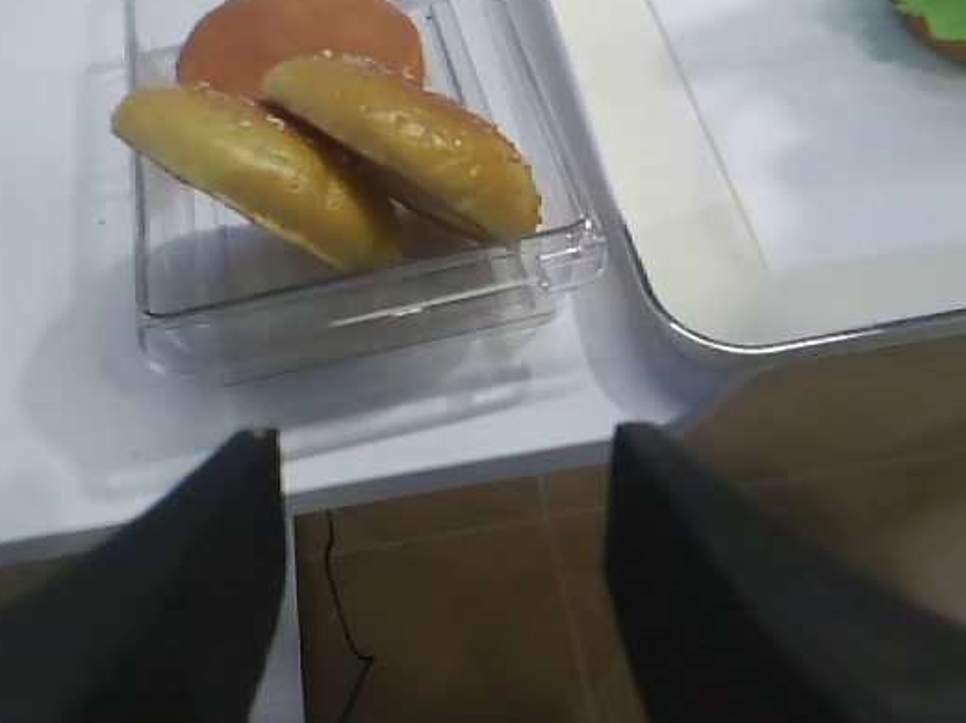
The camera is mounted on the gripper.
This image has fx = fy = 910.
Query: More than 0.01m wide: is that true of the slice seen at (219, 143)?
Result: yes
Query: Next: overall length of the slice seen at (219, 143). Give it in meters. Tell me briefly.
Result: The object referred to as the slice seen at (219, 143) is roughly 0.086m long.
